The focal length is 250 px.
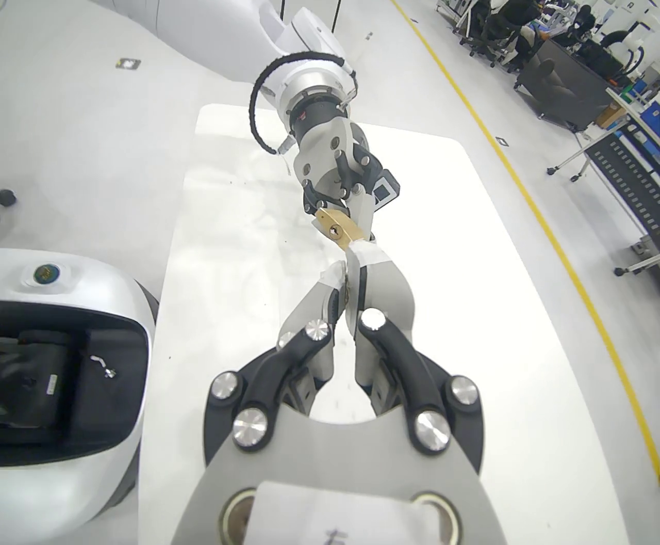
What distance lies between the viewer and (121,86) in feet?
4.748

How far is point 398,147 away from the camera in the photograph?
53.0 centimetres

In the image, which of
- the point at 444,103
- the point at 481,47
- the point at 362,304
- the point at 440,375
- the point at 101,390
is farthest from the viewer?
the point at 481,47

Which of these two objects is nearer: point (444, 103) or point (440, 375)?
point (440, 375)

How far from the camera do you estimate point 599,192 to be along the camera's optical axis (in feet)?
7.788

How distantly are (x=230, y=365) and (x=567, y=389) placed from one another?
0.490 meters

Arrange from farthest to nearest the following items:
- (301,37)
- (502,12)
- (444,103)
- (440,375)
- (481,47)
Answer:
(481,47)
(502,12)
(444,103)
(301,37)
(440,375)

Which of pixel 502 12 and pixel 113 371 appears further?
pixel 502 12

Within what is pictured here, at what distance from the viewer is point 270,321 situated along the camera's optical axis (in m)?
0.298

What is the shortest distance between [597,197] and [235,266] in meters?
3.505

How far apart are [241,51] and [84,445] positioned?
33.80 inches

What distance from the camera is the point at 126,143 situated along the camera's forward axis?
126.9 centimetres

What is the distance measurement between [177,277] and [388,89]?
2.595m

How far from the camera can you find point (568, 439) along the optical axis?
30.9cm

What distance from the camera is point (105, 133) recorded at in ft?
4.127

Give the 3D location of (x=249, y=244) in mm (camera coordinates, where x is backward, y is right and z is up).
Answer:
(-343, -115, 23)

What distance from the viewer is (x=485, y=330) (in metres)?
0.363

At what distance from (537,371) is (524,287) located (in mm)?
147

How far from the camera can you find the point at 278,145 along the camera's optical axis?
0.448 meters

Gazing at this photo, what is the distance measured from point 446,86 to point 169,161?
9.406 feet

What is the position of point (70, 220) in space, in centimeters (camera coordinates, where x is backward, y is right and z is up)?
(-100.6, -118.2, 18.0)

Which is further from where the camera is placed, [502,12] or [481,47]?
[481,47]

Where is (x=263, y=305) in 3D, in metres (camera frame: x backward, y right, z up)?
(-0.306, -0.086, -0.056)
